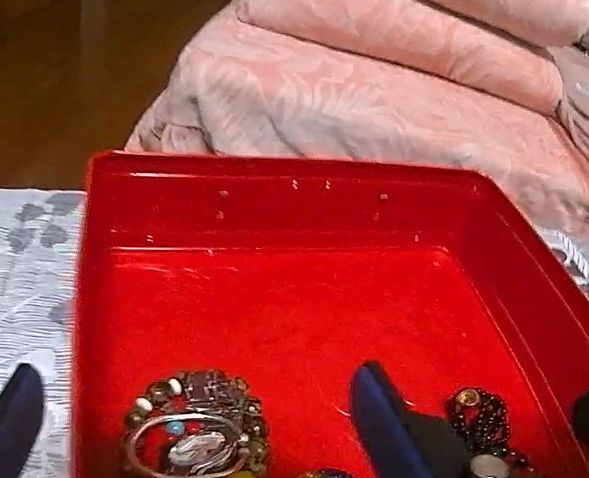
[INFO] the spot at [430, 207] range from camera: 13 in.
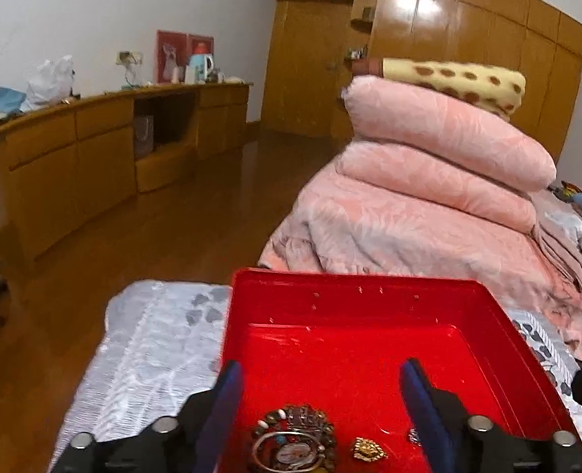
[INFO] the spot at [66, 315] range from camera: 34 in.
